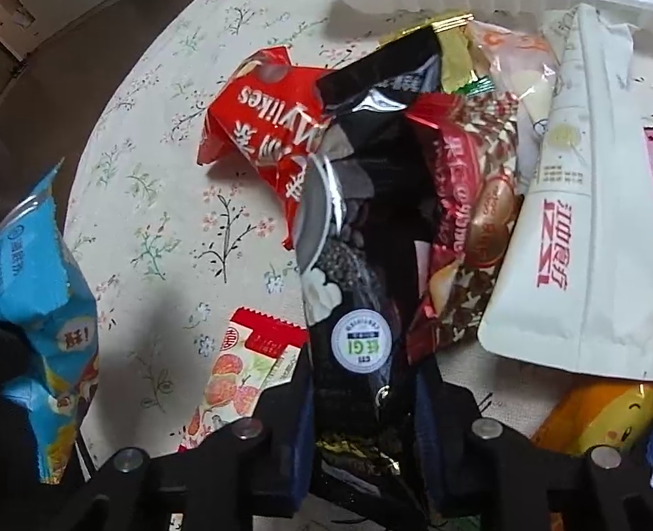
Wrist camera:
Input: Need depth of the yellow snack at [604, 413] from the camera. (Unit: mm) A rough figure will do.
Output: 78 mm
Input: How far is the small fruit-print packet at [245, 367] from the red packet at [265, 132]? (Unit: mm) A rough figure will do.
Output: 87 mm
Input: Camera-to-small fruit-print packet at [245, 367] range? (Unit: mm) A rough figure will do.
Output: 144 mm
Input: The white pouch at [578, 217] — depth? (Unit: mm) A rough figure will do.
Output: 91 mm
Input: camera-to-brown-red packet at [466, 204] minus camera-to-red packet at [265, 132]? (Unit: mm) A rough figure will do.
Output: -53 mm
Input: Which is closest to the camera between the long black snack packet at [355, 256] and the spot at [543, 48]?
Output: the long black snack packet at [355, 256]
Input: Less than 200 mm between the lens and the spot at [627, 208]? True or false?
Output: true
